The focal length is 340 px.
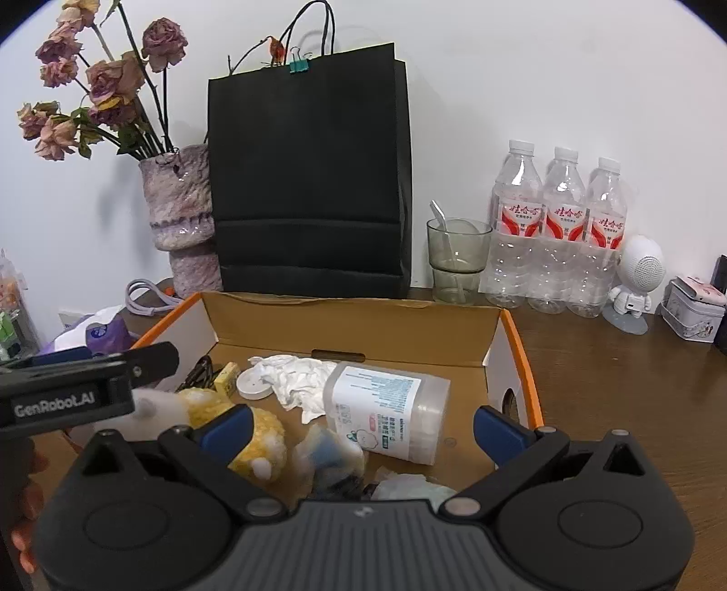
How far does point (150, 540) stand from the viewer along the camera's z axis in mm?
39

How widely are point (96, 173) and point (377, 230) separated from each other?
72.0 centimetres

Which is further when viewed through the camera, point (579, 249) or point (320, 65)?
point (579, 249)

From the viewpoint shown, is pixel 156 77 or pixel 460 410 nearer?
pixel 460 410

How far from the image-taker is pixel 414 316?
317 mm

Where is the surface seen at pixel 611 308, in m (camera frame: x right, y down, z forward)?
(0.374, -0.031, 0.413)

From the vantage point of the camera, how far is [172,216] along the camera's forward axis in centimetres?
40.9

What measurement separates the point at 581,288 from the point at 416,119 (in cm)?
32.8

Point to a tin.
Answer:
(693,307)

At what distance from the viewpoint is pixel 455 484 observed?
0.23m

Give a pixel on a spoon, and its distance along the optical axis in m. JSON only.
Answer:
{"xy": [438, 215], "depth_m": 0.453}

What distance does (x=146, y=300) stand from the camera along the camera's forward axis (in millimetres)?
519

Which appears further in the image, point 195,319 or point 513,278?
point 513,278

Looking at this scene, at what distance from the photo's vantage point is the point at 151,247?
0.61m

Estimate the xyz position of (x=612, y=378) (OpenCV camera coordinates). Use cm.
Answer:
(28.3, 5.7, 30.7)

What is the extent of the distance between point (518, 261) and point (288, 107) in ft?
1.14

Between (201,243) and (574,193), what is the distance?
533 millimetres

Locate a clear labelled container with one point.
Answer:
(389, 409)

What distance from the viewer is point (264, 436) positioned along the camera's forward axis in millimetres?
204

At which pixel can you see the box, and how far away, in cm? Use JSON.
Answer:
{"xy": [424, 330], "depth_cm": 32.4}

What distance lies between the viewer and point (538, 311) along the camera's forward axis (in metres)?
0.44
